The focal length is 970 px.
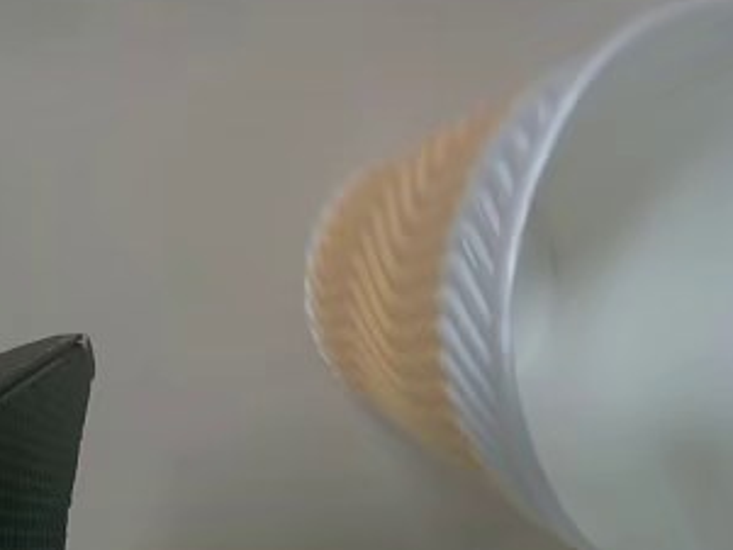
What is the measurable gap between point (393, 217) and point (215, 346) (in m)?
0.050

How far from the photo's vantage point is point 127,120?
17.2cm

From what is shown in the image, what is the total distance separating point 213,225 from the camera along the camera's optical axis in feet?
0.588

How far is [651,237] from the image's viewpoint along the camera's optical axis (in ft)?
0.555

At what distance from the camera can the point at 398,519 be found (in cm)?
19.2

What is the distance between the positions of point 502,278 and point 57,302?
88 mm

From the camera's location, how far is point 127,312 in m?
0.171

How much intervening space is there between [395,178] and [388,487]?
66 millimetres

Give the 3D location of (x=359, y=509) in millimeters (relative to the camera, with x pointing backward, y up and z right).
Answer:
(-188, -46, -2)

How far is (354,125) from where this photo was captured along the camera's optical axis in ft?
0.629

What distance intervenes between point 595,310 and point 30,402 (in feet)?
0.406

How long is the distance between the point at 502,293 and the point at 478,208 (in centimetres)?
1.1

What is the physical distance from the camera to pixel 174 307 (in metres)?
0.175

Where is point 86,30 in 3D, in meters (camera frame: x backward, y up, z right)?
(-0.168, 0.043, -0.050)

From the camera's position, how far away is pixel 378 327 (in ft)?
0.495

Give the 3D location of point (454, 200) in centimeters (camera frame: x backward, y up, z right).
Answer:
(-12.1, 0.9, 1.1)

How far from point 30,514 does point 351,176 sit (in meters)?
0.120

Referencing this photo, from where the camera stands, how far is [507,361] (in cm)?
11.4
